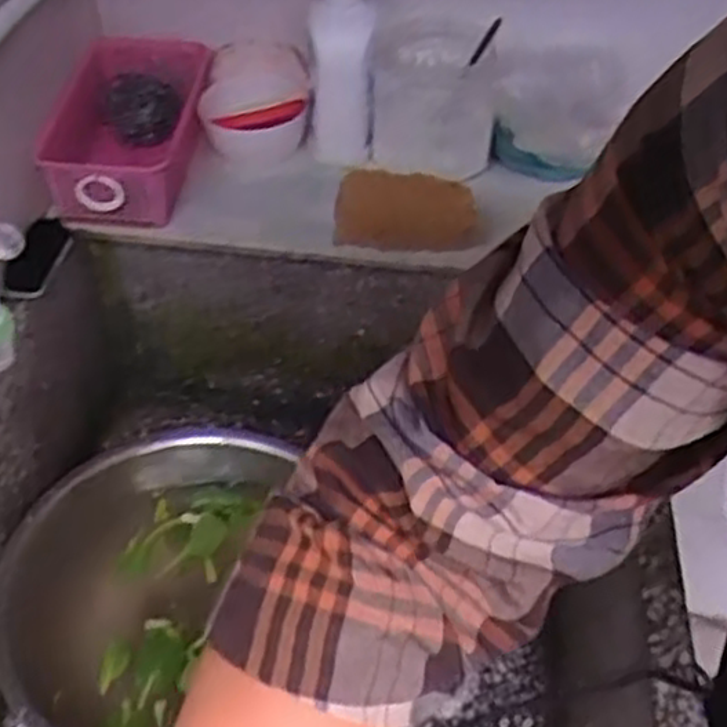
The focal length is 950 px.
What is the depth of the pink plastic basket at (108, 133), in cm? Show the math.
Edge pixels: (125, 37), (125, 227)
Physical span ≈ 15.7 cm
Span in the image = 227 - 37 = 190 px
Depth = focal length · physical span / span in the image = 950 · 15.7 / 190 = 78.5 cm
